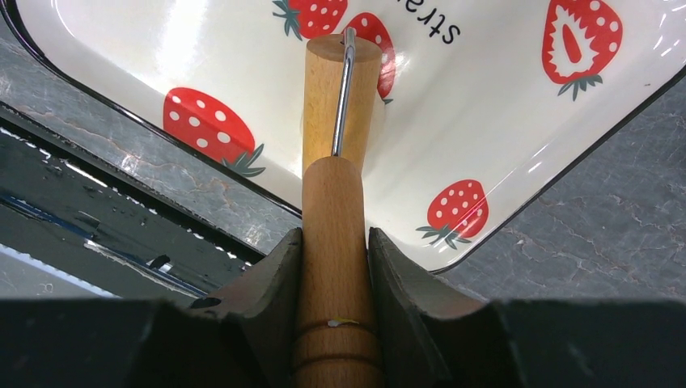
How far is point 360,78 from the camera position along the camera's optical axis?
6.81 inches

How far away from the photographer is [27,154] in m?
0.263

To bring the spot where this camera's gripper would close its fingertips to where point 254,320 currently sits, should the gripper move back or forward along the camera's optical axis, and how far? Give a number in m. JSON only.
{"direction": "back", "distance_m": 0.094}

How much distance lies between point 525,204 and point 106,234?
351 millimetres

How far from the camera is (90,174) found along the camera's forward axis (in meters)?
0.272

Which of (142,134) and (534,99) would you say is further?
(142,134)

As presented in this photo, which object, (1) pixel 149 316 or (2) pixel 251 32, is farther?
(2) pixel 251 32

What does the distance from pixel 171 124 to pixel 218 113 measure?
0.112 feet

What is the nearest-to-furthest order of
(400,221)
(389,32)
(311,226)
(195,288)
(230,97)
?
(311,226), (389,32), (230,97), (400,221), (195,288)

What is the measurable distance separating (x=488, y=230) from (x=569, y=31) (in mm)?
149

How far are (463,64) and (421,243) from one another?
0.478 feet

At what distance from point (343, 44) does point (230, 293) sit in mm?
144

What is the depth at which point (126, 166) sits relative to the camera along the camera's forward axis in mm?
269

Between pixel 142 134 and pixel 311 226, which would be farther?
pixel 142 134

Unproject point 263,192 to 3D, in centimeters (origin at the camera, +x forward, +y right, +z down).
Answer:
(27.0, -6.0, -0.2)

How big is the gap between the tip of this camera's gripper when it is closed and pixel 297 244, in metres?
0.032

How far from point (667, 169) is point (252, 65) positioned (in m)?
0.312

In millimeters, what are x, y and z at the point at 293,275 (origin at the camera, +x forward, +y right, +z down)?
(93, -13, 21)

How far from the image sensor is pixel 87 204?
286 millimetres

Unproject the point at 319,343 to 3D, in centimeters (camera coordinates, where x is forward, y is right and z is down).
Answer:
(9.8, -0.6, 4.2)

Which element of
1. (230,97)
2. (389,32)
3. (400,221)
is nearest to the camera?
(389,32)

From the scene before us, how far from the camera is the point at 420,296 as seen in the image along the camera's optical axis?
7.7 cm

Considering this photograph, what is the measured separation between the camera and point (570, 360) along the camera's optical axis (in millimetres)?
30

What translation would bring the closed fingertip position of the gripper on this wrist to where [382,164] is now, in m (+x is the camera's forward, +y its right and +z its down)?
(0.111, 0.032, -0.040)

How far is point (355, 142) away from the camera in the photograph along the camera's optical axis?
194mm

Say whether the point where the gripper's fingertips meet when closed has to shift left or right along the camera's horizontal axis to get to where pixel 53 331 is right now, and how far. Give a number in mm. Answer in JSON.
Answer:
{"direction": "left", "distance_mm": 25}

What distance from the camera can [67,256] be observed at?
0.311 meters
